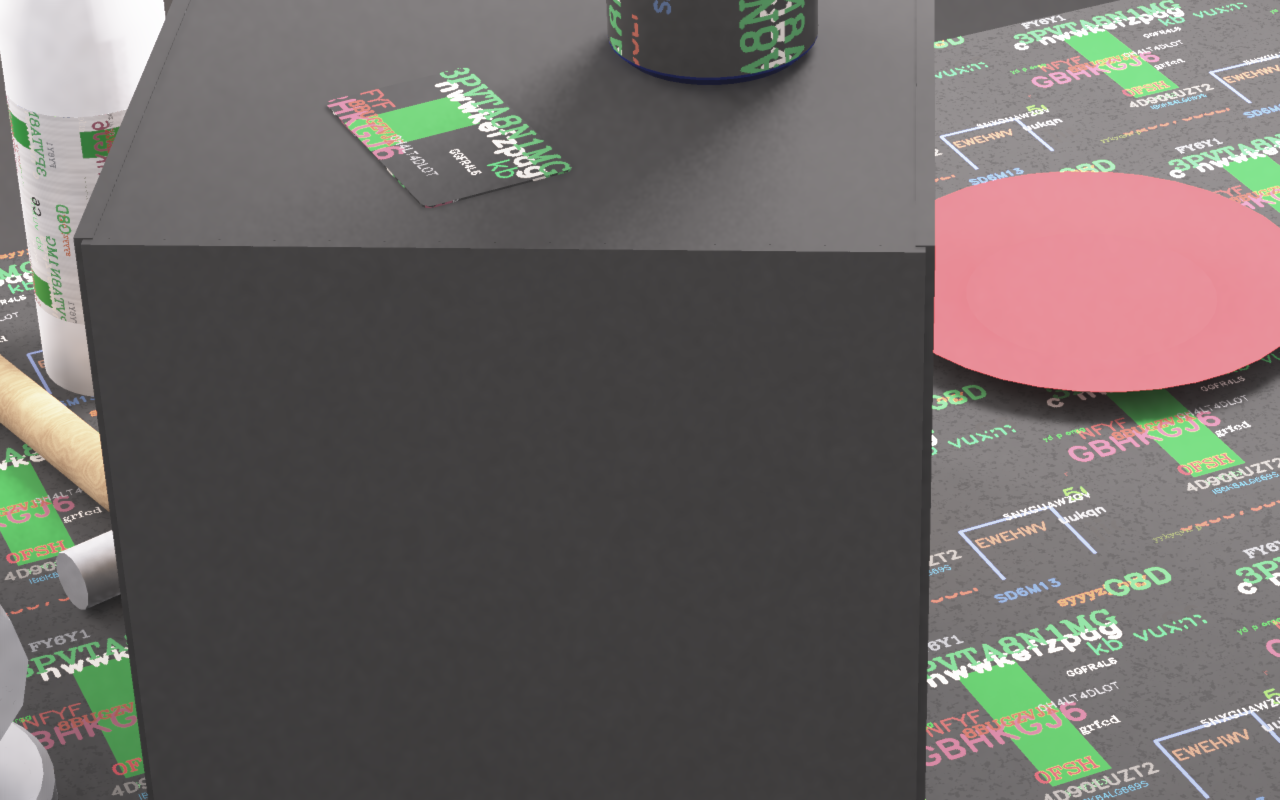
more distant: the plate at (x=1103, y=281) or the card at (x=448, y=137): The plate
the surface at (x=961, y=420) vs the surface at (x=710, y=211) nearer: The surface at (x=710, y=211)
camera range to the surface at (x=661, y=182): 3.7 feet
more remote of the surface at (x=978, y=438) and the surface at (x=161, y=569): The surface at (x=978, y=438)
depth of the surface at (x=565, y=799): 4.0 feet
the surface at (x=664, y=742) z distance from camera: 3.9 feet
